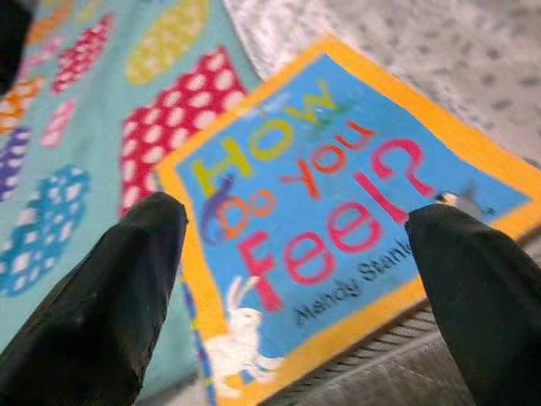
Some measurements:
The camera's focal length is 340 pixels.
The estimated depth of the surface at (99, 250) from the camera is 2.7 inches.
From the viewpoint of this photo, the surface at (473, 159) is 6.1 inches away.
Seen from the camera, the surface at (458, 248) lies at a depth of 3.0 inches.
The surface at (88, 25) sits 25.2 inches from the camera.
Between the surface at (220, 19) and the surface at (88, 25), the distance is 16.3 inches.
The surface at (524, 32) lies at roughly 7.2 inches from the camera.
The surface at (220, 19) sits 14.7 inches from the camera.
